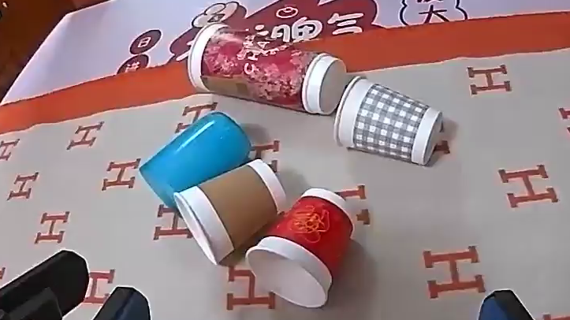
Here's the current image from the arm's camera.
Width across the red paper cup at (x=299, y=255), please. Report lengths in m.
0.060 metres.
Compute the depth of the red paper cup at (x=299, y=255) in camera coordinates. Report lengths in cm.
34.6 centimetres.
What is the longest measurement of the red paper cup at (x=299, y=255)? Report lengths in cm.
9.3 centimetres.
